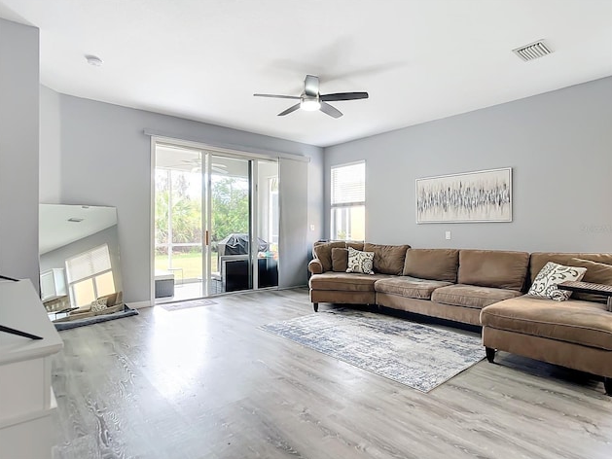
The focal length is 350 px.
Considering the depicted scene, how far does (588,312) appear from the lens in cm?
263

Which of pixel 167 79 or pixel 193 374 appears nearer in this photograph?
pixel 193 374

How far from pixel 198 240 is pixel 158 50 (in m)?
3.06

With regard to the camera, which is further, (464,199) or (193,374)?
(464,199)

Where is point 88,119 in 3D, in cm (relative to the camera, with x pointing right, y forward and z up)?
(-280, 450, 142)

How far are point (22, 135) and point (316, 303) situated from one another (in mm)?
3646

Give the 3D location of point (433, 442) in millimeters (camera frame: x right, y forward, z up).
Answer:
(685, 1880, -1147)

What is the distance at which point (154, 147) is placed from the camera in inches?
197

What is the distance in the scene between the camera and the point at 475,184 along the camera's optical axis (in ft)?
15.7

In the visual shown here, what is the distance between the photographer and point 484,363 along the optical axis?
299cm

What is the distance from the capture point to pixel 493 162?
15.2 feet

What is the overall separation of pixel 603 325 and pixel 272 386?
2353mm

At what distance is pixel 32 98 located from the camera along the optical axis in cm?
283

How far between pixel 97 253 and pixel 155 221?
0.85 meters

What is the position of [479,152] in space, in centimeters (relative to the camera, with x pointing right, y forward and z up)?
(237, 477, 106)

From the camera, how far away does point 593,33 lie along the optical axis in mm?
2883

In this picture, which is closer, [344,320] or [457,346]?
[457,346]

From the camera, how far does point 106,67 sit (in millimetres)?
3555

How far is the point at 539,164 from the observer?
4.22m

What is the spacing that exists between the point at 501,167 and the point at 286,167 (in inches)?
138

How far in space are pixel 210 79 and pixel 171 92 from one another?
72 centimetres

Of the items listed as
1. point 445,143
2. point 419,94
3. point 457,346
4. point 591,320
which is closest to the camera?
point 591,320

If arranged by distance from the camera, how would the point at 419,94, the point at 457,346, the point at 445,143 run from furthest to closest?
1. the point at 445,143
2. the point at 419,94
3. the point at 457,346
